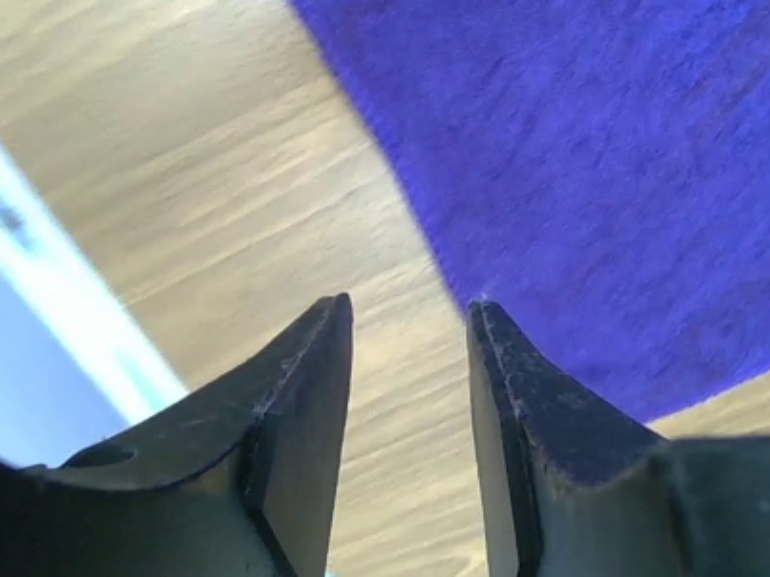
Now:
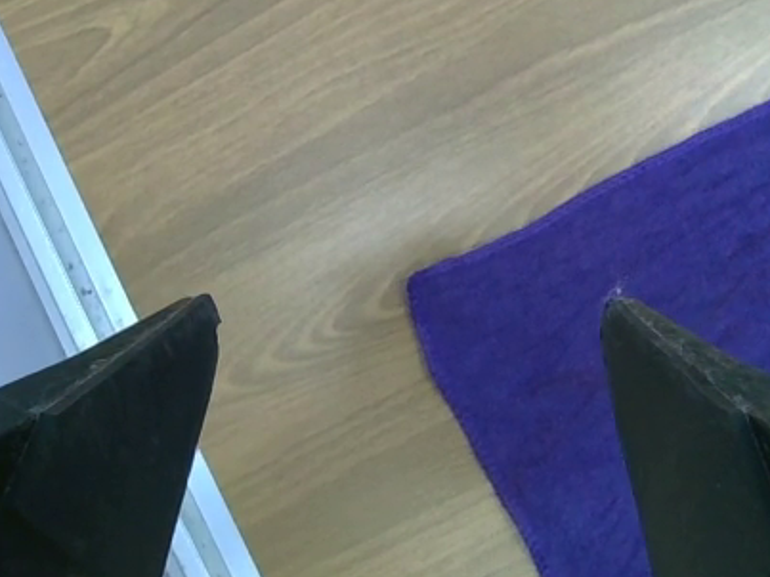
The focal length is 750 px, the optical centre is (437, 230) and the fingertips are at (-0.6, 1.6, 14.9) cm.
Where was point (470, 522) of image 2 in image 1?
[324, 122]
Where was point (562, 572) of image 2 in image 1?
[423, 162]
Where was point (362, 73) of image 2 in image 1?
out of view
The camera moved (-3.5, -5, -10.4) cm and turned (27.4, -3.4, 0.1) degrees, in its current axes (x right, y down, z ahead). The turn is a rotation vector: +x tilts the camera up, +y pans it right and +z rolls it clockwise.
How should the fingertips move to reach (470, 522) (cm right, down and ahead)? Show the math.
Match in image 1: (324, 122)
Lens distortion: small
Corrected for the turn = (324, 122) rotated by (-27.4, 3.4, -0.1) degrees = (366, 491)
Shift in x = 366 - 470 = -104 px
Pixels from centre = 366 - 437 = -71 px
Depth = (focal length × move right - pixels from centre × move ahead) / shift = (750 × (-3.5) - (-71) × (-10.4)) / (-104) = (-2625 - 738.4) / (-104) = -3363.4 / (-104) = 32.3 cm
Right of the camera = (x - centre x) × depth / focal length = (470 - 437) × 32.3 / 750 = 1.4 cm
Down from the camera = (y - centre y) × depth / focal length = (522 - 230) × 32.3 / 750 = 12.6 cm
From the fingertips = (right, down, depth) - fingertips = (1.4, 12.6, 32.3) - (-0.6, 1.6, 14.9) = (2.0, 11.0, 17.4) cm
Is that point where the fingertips would close? no
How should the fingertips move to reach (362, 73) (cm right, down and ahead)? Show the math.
Match in image 1: out of view, so can't triangulate
Depth by eye ≈ 32.7 cm
Right of the camera = (x - centre x) × depth / focal length = (362 - 437) × 32.7 / 750 = -3.3 cm
Down from the camera = (y - centre y) × depth / focal length = (73 - 230) × 32.7 / 750 = -6.8 cm
From the fingertips = (right, down, depth) - fingertips = (-3.3, -6.8, 32.7) - (-0.6, 1.6, 14.9) = (-2.7, -8.4, 17.8) cm
Is that point where the fingertips would close? no
